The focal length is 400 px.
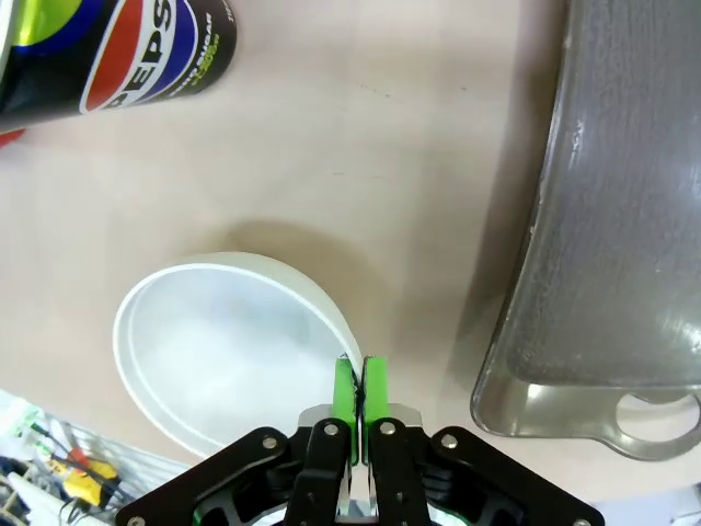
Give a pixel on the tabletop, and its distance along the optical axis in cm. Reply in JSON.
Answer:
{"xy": [383, 164], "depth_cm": 15.4}

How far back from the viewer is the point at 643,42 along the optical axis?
113 mm

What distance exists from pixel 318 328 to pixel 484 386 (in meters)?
0.079

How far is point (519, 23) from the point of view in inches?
4.82

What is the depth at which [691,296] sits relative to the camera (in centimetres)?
16.1

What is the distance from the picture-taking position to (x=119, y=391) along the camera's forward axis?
0.233 m

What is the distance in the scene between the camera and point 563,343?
0.588 feet

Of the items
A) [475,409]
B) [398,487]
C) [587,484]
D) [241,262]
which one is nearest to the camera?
[398,487]

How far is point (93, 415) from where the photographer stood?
10.00 inches

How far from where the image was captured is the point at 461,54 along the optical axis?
5.15 inches

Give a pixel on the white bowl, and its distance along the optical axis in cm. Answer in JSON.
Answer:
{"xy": [220, 351], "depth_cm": 18.2}

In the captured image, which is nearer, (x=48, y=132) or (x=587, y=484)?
(x=48, y=132)

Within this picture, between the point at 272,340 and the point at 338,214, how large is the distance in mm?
66

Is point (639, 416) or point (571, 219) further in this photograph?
point (639, 416)

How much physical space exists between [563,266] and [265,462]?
0.145 meters

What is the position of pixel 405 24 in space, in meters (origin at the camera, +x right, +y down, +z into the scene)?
(0.018, -0.092, 0.128)

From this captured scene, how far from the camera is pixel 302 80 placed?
0.140 metres

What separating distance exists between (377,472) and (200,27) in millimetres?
135

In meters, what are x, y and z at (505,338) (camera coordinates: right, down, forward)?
(0.070, 0.031, 0.176)
